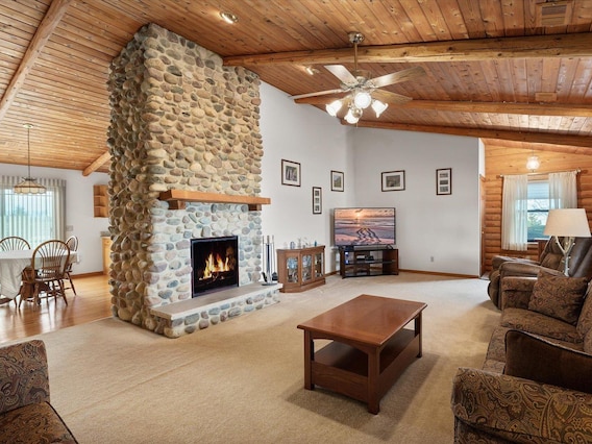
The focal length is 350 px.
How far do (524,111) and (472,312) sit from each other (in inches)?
104

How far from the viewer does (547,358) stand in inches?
49.8

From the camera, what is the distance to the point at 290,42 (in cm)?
401

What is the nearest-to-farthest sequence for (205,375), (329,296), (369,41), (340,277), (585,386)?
1. (585,386)
2. (205,375)
3. (369,41)
4. (329,296)
5. (340,277)

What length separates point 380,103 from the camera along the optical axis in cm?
342

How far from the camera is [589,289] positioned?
2.58 m

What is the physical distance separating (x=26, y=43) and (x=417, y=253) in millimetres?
7116

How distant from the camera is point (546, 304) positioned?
2.71 m

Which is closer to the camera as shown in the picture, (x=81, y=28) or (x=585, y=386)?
(x=585, y=386)

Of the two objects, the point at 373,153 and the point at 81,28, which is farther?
the point at 373,153

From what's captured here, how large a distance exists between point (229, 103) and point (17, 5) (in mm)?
2312

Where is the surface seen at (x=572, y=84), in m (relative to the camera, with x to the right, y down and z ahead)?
(2.93, -1.45, 3.71)

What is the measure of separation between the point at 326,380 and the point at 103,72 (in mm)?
4625

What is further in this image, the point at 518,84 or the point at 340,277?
the point at 340,277

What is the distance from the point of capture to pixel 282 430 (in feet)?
6.96

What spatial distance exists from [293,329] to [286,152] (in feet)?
11.3

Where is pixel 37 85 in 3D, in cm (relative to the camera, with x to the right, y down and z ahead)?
(-332, -175, 459)

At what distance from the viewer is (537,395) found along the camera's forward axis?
121 cm

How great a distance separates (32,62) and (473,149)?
276 inches

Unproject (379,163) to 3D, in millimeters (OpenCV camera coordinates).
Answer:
(1890, -1323, 7943)

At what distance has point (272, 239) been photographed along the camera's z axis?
5.92 metres

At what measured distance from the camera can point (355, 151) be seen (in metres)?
8.23

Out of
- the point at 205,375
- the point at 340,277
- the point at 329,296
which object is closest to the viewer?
the point at 205,375
